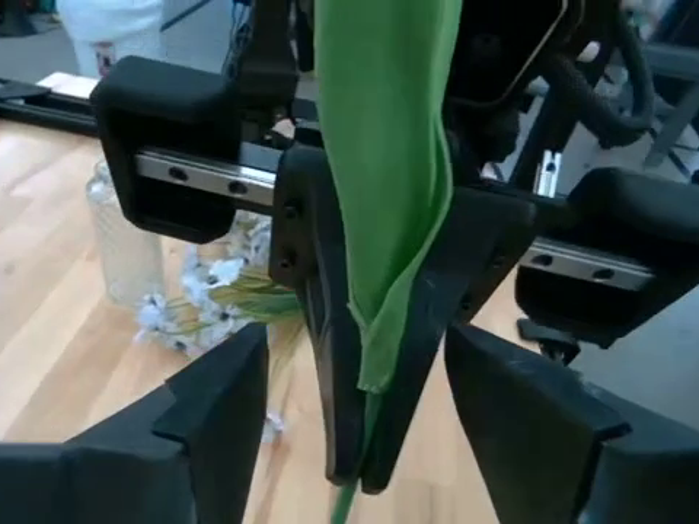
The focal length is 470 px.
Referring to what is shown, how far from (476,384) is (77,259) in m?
0.470

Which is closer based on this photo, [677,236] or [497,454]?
[497,454]

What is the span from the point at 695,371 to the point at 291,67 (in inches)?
70.24

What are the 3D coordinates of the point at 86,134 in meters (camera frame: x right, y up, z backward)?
(-0.365, 0.177, -0.625)

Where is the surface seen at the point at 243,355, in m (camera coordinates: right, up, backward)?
(-0.019, -0.017, -0.084)

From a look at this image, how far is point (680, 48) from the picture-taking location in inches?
92.43

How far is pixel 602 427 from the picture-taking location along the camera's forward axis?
6.3 centimetres

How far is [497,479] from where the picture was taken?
8.4cm

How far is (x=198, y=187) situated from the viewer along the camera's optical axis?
0.150 metres

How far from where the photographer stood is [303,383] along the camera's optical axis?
0.395 m

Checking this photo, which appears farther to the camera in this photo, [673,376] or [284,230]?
[673,376]

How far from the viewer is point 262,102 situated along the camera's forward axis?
575 millimetres

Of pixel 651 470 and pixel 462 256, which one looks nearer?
pixel 651 470

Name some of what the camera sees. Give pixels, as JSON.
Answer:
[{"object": "thin stem", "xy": [342, 501]}]

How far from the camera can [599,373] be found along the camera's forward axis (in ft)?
5.237

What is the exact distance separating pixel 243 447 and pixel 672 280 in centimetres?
13.9

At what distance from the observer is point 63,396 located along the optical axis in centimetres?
34.3

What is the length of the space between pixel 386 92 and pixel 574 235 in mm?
101
